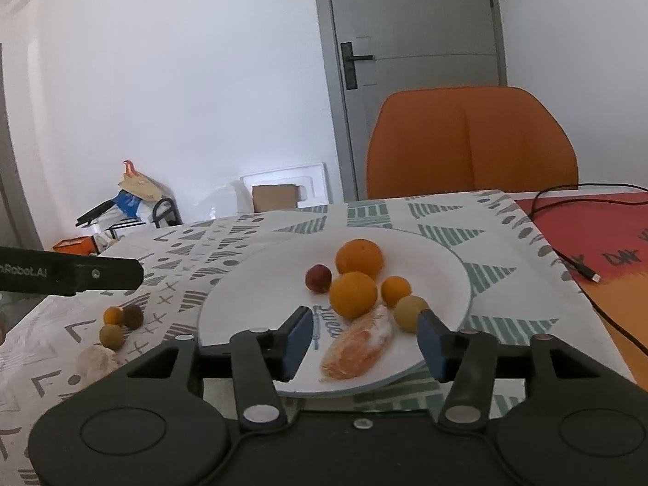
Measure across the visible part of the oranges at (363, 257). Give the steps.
Real span ≈ 4.3 cm
Edge pixels: (336, 254), (384, 261)
Apparent span = sqrt((384 - 336)^2 + (261 - 254)^2) = 49 px
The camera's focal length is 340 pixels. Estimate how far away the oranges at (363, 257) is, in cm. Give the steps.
Depth = focal length * real span / apparent span = 340 * 4.3 / 49 = 29.8 cm
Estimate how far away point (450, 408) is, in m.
0.058
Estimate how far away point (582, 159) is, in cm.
99.2
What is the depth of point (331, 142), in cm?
168.6
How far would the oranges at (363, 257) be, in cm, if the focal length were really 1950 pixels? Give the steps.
Depth = focal length * real span / apparent span = 1950 * 4.3 / 49 = 171.1 cm
